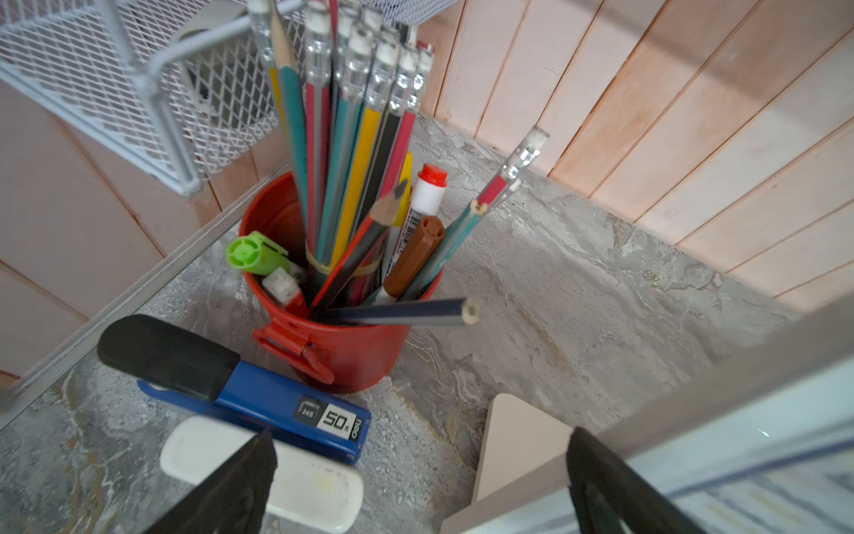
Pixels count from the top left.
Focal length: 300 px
What is the current distance between the fingertips and the red pencil cup?
About 7.7 cm from the red pencil cup.
